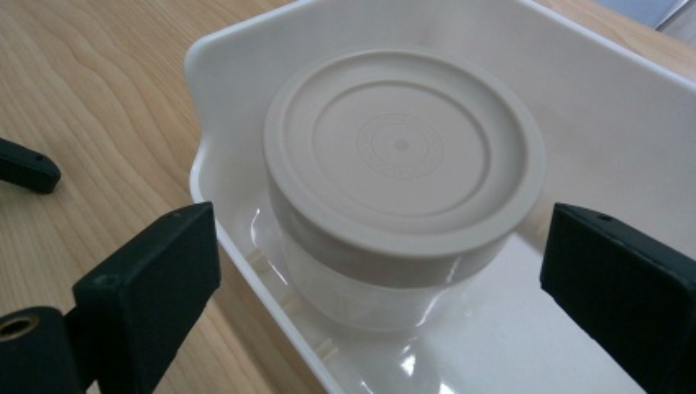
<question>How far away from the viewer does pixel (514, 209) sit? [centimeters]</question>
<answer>9 centimeters</answer>
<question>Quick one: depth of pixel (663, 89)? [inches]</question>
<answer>5 inches</answer>
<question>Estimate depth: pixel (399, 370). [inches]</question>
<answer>6 inches</answer>
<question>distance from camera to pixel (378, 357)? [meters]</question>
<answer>0.15 meters</answer>
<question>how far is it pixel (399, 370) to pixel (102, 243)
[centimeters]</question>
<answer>15 centimeters</answer>
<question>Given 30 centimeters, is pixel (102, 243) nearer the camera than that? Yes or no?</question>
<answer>Yes</answer>
